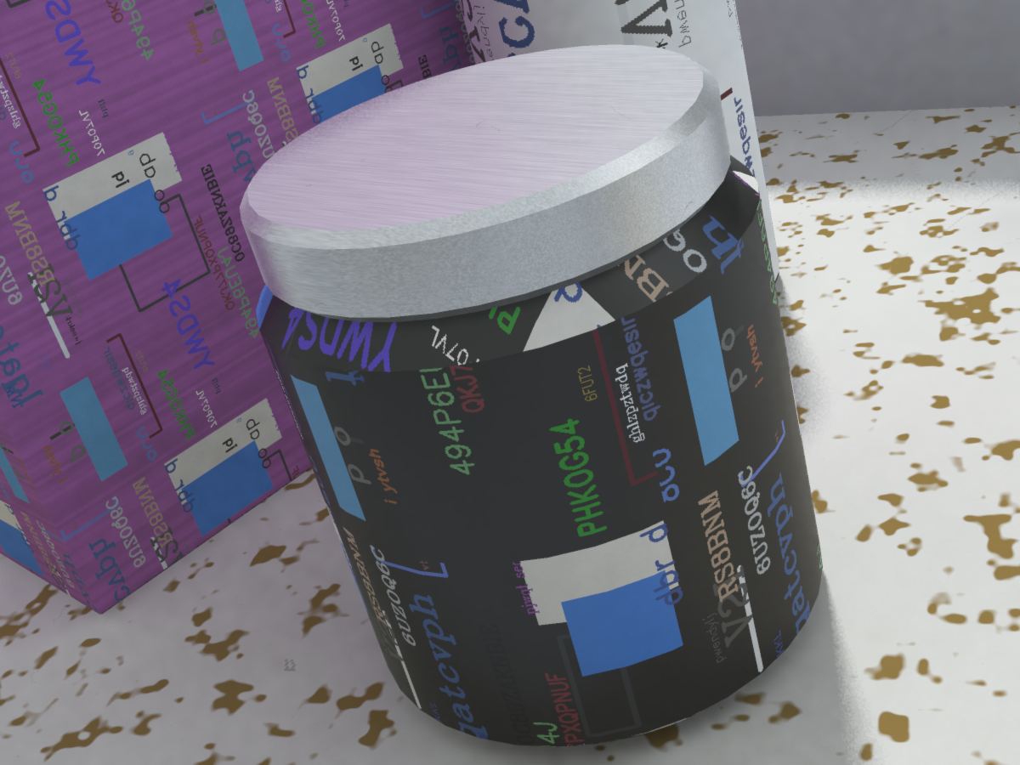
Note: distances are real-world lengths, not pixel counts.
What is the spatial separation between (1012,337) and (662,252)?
0.491ft

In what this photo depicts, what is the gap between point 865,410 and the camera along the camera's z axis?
29.9 centimetres

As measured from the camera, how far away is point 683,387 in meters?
0.198

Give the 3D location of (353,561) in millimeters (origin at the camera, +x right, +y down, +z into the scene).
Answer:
(-27, 31, 231)

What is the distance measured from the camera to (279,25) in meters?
0.308

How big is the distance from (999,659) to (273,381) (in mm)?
178

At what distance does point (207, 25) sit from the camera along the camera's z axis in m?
0.296

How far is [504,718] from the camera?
0.734 ft

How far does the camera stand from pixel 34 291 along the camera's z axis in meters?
0.278

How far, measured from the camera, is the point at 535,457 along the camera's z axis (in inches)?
7.69

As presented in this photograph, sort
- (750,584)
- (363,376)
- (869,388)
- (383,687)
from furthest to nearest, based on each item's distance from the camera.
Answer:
1. (869,388)
2. (383,687)
3. (750,584)
4. (363,376)

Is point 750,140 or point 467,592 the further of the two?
point 750,140

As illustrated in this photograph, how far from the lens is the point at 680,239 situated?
0.196 meters

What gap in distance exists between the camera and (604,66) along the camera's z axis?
0.227 meters

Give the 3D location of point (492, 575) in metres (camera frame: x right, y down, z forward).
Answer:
(-0.003, 0.030, 0.207)

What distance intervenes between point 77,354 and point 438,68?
0.119 m

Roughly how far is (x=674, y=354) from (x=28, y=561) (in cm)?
19.6

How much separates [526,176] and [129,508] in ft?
0.511

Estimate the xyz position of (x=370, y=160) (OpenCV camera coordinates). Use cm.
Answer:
(-2.2, -3.6, 21.4)

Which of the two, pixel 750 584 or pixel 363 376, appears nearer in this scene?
pixel 363 376

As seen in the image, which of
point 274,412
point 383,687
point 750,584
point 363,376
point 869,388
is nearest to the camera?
point 363,376

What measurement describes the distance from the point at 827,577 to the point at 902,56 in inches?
9.71
